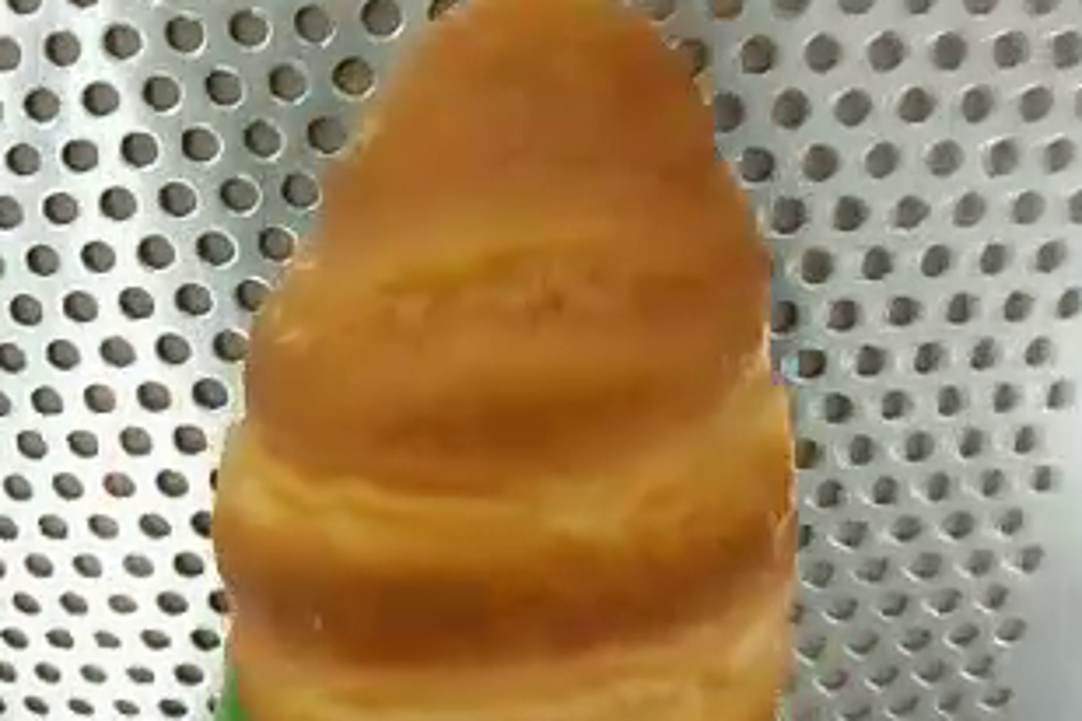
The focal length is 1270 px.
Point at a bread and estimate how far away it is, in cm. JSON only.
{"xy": [509, 467], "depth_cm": 10.0}
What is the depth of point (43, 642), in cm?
18.9
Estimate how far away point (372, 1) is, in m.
0.149
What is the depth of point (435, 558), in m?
0.100
